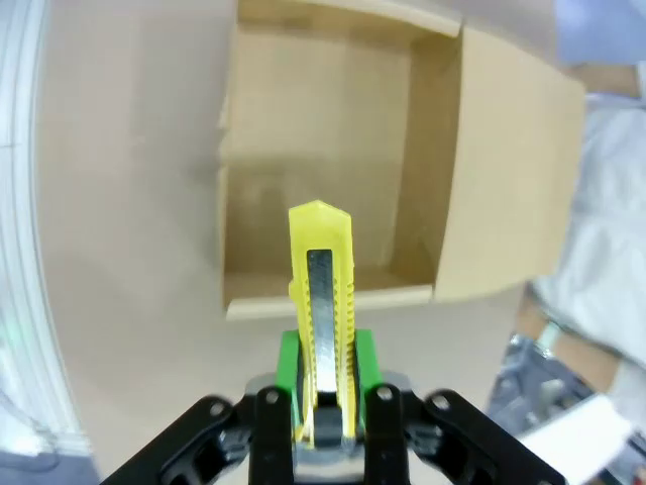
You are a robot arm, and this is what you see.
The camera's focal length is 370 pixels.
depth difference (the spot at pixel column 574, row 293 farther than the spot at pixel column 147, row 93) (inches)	7.0
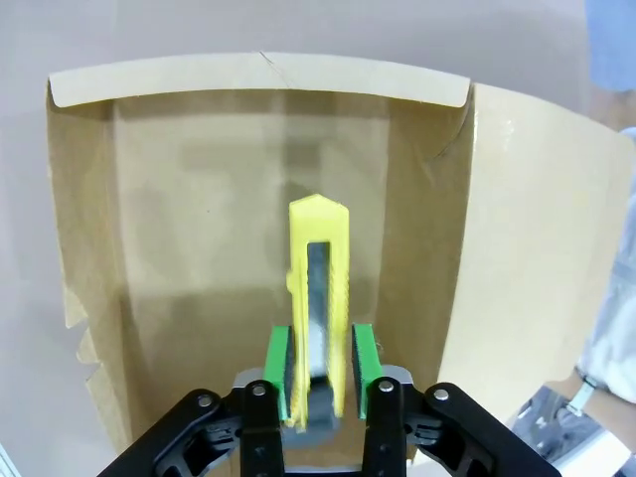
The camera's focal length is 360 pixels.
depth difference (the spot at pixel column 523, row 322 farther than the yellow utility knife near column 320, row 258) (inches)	3.0
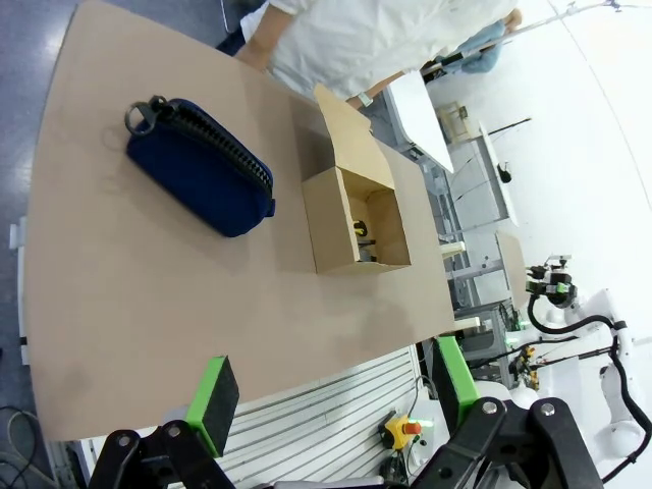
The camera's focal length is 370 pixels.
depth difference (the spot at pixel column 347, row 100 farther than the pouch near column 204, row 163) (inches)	20.5
